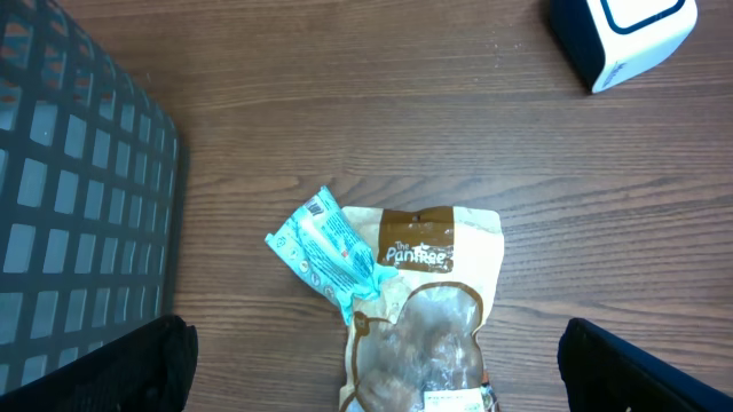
1. Find the depth of the surface at column 38, row 393. (Unit: cm) Number only.
6.0
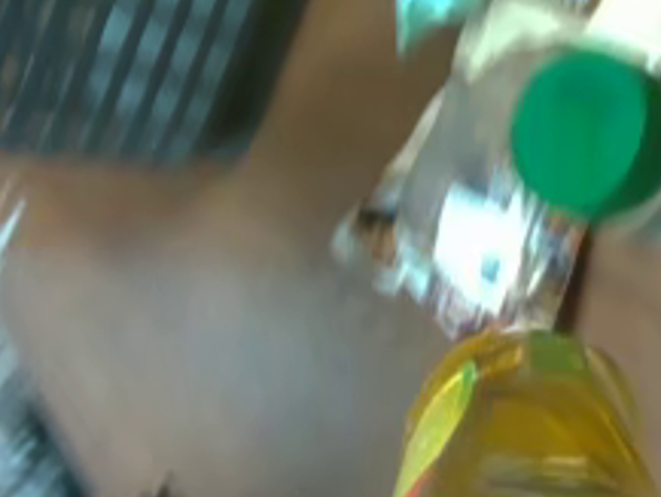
2. Find the depth of the surface at column 77, row 413. (Unit: cm) Number only.
84.2
